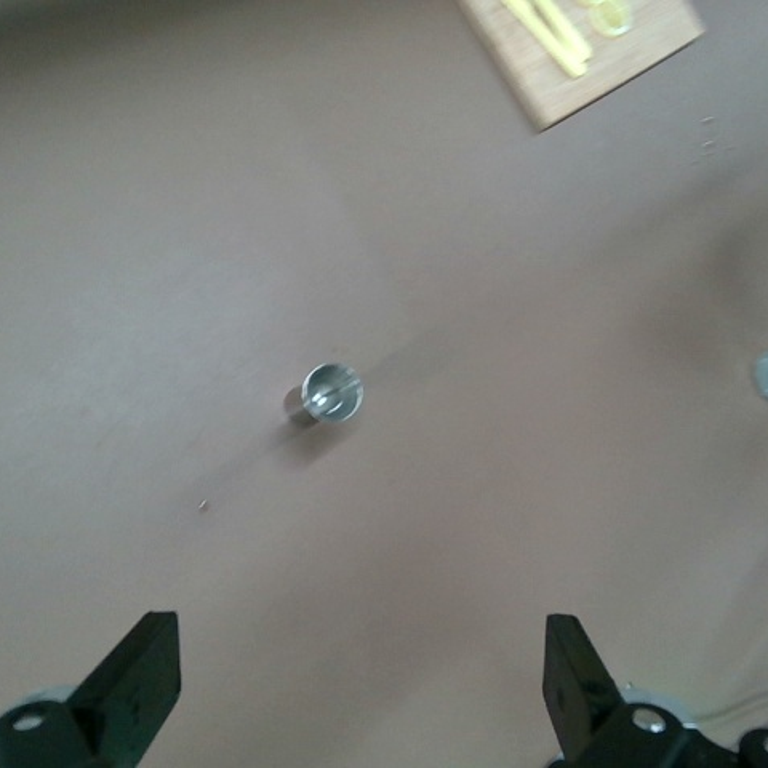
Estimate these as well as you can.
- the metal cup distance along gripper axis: 357 mm
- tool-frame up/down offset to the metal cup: up by 24 mm
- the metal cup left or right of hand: left
